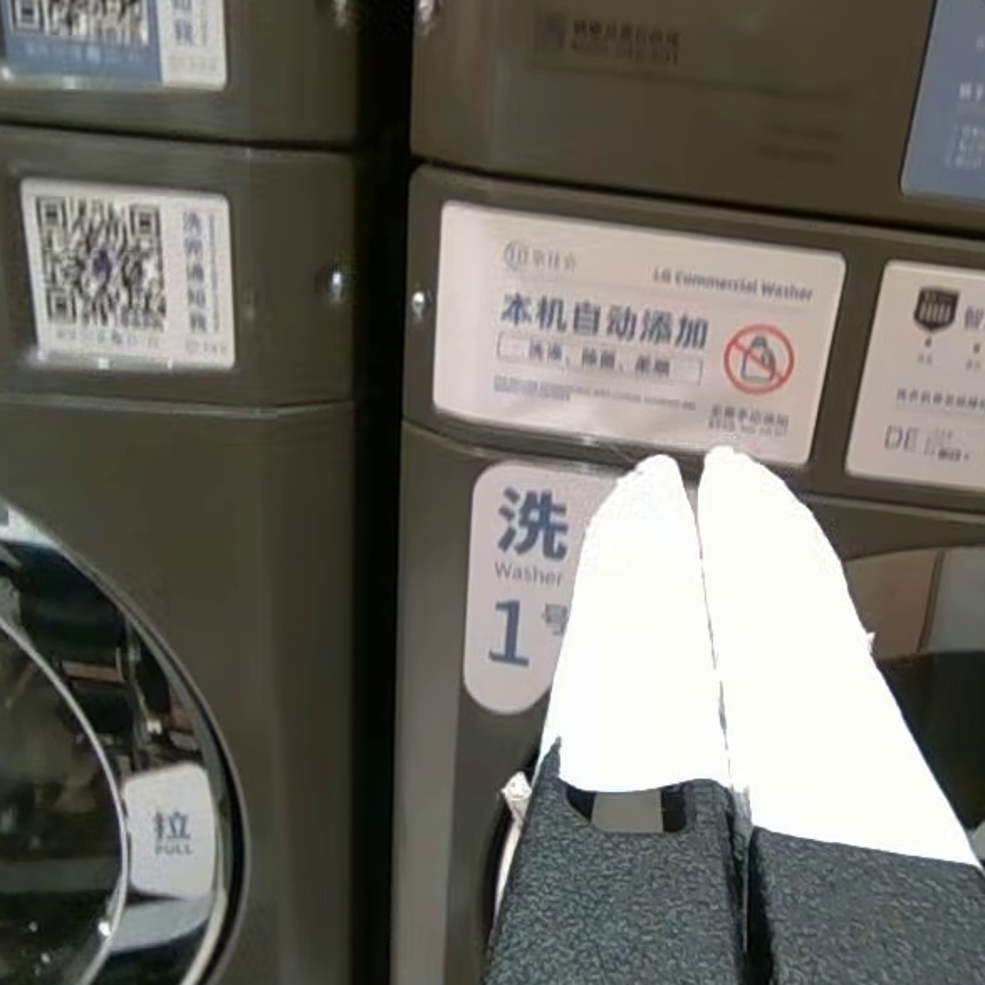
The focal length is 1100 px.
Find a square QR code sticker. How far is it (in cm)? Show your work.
Position in the image: (125, 249)
Edge pixels: (31, 274), (230, 274)
Size in pixels = 230 - 31 = 199 px
Actual size: about 9.7 cm
Depth = focal length * actual size / size in pixels = 1100 * 9.7 / 199 = 53.6 cm
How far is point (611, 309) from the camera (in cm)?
51.9
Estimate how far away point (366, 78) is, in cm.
53.5
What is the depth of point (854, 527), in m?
0.55
